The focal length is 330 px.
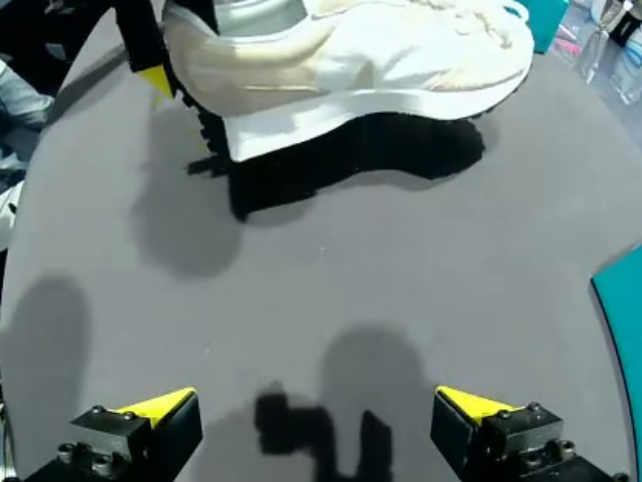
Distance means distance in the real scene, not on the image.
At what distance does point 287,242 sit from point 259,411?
0.13m

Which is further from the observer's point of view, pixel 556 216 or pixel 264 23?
pixel 556 216

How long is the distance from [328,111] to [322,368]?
0.17 m

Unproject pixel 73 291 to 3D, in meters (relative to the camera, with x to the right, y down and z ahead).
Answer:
(-0.230, 0.040, 0.236)

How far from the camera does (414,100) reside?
0.673 feet

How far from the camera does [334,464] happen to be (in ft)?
0.59

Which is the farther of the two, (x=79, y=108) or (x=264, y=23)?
(x=79, y=108)

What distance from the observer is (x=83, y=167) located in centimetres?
30.8

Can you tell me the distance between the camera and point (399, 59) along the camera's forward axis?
184 millimetres

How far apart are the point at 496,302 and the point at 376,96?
183 mm

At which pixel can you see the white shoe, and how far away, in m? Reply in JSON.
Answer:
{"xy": [341, 31], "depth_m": 0.170}

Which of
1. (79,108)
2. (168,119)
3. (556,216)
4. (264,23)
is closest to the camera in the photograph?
(264,23)

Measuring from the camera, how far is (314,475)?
0.18 metres

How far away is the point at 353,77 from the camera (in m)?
0.19

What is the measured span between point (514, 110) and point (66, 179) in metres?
0.57

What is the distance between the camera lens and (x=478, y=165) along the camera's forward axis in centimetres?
30.2

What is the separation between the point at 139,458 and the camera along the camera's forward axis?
56 millimetres

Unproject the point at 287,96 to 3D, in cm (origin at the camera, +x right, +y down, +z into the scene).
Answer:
(-2.1, -9.1, 18.9)
